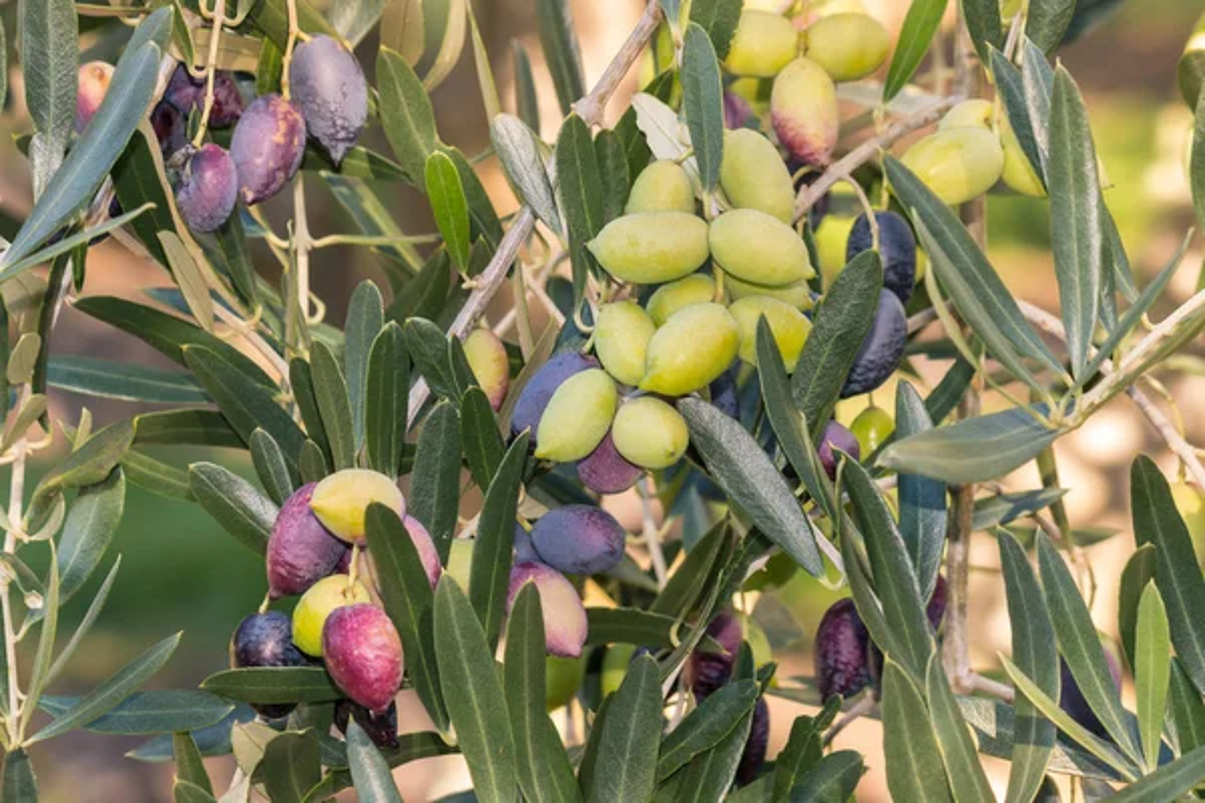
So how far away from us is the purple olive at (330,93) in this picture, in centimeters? Depth: 46 cm.
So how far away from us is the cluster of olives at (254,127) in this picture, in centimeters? Depth: 45 cm.
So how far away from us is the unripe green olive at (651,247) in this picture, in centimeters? Depth: 41 cm.
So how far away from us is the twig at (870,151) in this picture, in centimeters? Depth: 46 cm.
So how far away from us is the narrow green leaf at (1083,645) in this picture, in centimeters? Depth: 40 cm.
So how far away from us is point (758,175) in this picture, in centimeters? Depth: 43 cm.
